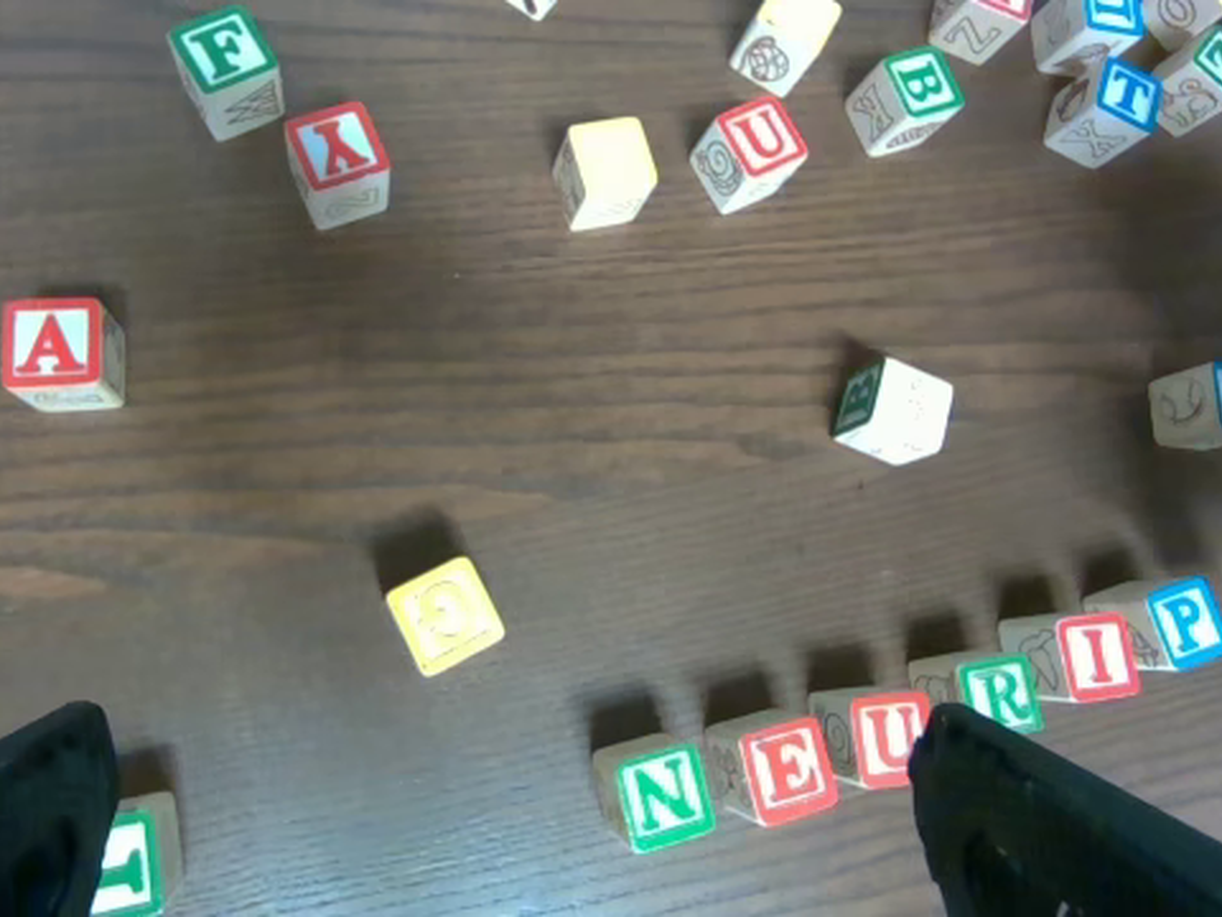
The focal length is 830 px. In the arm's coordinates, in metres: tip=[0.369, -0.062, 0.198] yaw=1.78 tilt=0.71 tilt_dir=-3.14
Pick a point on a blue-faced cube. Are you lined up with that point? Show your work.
Blue-faced cube: at (1103, 110)
Going straight down, the gripper lands at: (399, 690)
Offset right in the image ≈ 0.296 m
Offset up in the image ≈ 0.248 m
Image right, in the arm's axes = (cos(yaw), sin(yaw)) = (cos(1.78), sin(1.78)) = (-0.208, 0.978)
Image up, in the arm's axes = (-sin(yaw), cos(yaw)) = (-0.978, -0.208)
Move = offset right × image right + offset up × image up = 0.296 × (-0.208, 0.978) + 0.248 × (-0.978, -0.208) = (-0.304, 0.238) m
Goal = tip + move = (0.369, -0.062) + (-0.304, 0.238) = (0.065, 0.176) m
Length of the move = √((-0.304)² + 0.238²) = 0.386 m
Lined up (within 0.02 m)? 0.386 ≥ 0.02, so no
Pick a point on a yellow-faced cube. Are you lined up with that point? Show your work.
Yellow-faced cube: at (446, 620)
Going straight down, the gripper lands at: (399, 690)
Offset right in the image ≈ 0.013 m
Offset up in the image ≈ 0.023 m
Image right, in the arm's axes = (cos(yaw), sin(yaw)) = (cos(1.78), sin(1.78)) = (-0.208, 0.978)
Image up, in the arm's axes = (-sin(yaw), cos(yaw)) = (-0.978, -0.208)
Move = offset right × image right + offset up × image up = 0.013 × (-0.208, 0.978) + 0.023 × (-0.978, -0.208) = (-0.025, 0.008) m
Goal = tip + move = (0.369, -0.062) + (-0.025, 0.008) = (0.344, -0.054) m
Length of the move = √((-0.025)² + 0.008²) = 0.026 m
Lined up (within 0.02 m)? 0.026 ≥ 0.02, so no
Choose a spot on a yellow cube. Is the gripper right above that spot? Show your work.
Yellow cube: at (607, 174)
Going straight down, the gripper lands at: (399, 690)
Offset right in the image ≈ 0.068 m
Offset up in the image ≈ 0.189 m
Image right, in the arm's axes = (cos(yaw), sin(yaw)) = (cos(1.78), sin(1.78)) = (-0.208, 0.978)
Image up, in the arm's axes = (-sin(yaw), cos(yaw)) = (-0.978, -0.208)
Move = offset right × image right + offset up × image up = 0.068 × (-0.208, 0.978) + 0.189 × (-0.978, -0.208) = (-0.199, 0.027) m
Goal = tip + move = (0.369, -0.062) + (-0.199, 0.027) = (0.170, -0.035) m
Length of the move = √((-0.199)² + 0.027²) = 0.201 m
Lined up (within 0.02 m)? 0.201 ≥ 0.02, so no
